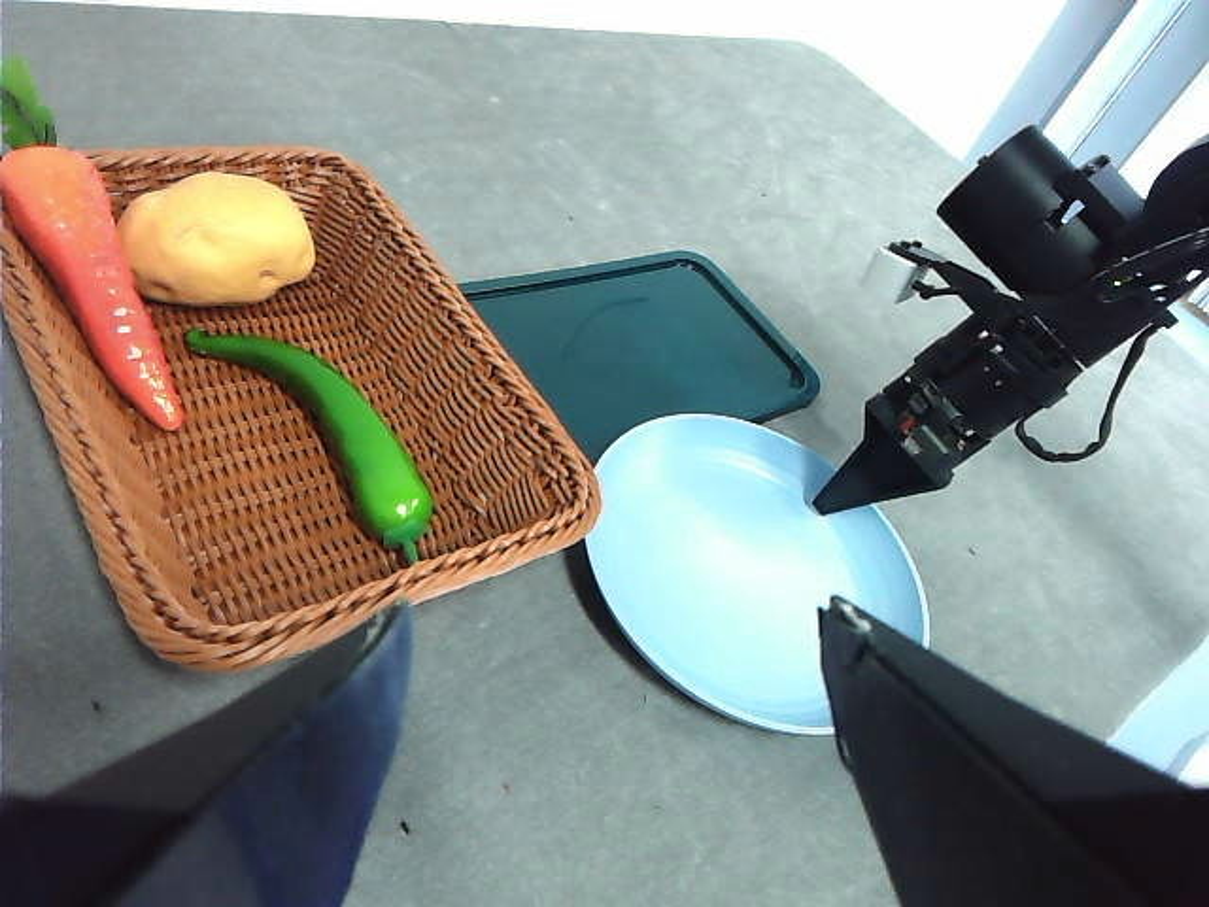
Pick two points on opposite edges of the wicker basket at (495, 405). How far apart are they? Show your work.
True size ≈ 20.4 cm
Edge pixels: (59, 459), (464, 296)
Size in the image = √((464 - 59)² + (459 - 296)²) = 437 px
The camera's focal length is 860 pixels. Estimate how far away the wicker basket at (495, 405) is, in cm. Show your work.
Depth = focal length · true size / size in the image = 860 · 20.4 / 437 = 40.1 cm
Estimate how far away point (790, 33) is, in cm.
108.2
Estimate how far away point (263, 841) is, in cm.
8.6
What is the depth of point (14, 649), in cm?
32.1
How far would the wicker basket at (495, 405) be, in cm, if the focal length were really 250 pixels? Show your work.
Depth = focal length · true size / size in the image = 250 · 20.4 / 437 = 11.7 cm
